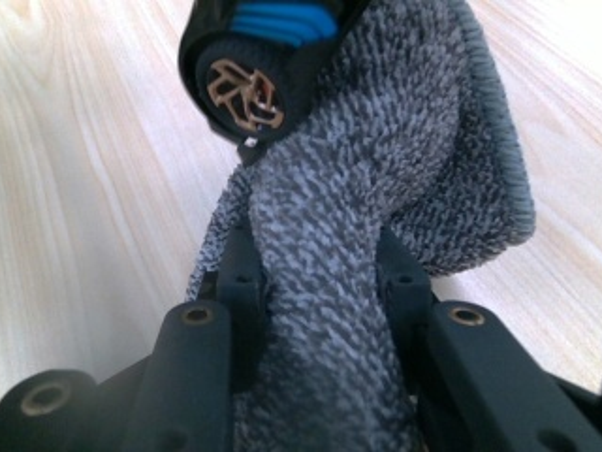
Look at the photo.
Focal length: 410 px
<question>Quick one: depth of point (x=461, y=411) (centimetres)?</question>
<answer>5.6 centimetres</answer>
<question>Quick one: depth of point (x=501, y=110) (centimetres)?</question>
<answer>8.8 centimetres</answer>
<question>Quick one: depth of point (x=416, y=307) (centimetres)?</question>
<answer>7.5 centimetres</answer>
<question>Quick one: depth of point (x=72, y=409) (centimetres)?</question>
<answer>5.2 centimetres</answer>
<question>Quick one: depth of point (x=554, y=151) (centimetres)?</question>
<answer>16.8 centimetres</answer>
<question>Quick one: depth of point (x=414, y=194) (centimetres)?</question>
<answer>9.6 centimetres</answer>
